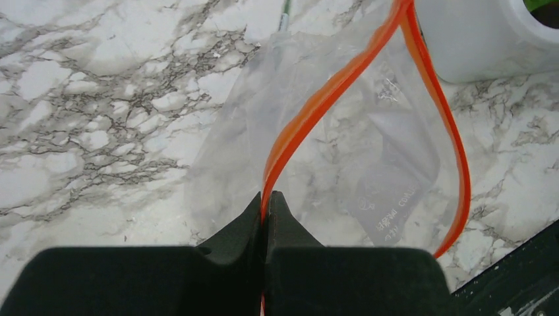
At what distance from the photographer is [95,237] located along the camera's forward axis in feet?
1.00

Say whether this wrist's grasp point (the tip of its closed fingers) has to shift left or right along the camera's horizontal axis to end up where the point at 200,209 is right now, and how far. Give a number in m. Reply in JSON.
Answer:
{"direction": "left", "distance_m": 0.086}

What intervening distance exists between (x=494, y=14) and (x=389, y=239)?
25.8 cm

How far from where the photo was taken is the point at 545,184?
1.269ft

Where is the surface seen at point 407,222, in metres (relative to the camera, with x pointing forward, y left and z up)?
(0.353, -0.156, -0.075)

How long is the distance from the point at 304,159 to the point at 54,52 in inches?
12.70

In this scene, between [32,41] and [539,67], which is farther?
[539,67]

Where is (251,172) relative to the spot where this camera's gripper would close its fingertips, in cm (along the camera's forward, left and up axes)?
(19.0, 2.9, 0.5)

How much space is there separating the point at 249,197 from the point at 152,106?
6.18 inches

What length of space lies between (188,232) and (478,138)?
1.297 feet

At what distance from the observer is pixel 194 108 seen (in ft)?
1.13

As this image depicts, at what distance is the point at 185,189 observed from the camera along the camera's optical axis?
326mm

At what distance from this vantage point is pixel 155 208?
31.8 cm

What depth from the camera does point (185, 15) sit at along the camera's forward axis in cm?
36.2

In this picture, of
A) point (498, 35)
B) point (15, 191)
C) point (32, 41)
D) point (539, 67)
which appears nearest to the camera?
point (498, 35)

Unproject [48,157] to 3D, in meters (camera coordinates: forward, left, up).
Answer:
(0.313, 0.259, 0.005)

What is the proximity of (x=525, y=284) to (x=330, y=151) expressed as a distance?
0.982 ft

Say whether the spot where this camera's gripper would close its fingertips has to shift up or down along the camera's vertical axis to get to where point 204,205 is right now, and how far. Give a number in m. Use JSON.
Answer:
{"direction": "down", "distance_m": 0.031}

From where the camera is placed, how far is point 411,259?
0.110 feet

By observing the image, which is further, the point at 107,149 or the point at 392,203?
the point at 392,203

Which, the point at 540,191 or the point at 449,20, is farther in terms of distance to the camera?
the point at 540,191

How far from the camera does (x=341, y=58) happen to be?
374mm

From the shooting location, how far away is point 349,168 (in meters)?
0.35

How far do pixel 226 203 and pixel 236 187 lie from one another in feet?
0.07

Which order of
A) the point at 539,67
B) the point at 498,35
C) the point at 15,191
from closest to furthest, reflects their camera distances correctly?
the point at 498,35
the point at 15,191
the point at 539,67

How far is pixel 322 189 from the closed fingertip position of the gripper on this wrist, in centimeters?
20.5

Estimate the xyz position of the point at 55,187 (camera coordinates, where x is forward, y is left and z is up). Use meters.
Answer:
(0.309, 0.248, -0.028)
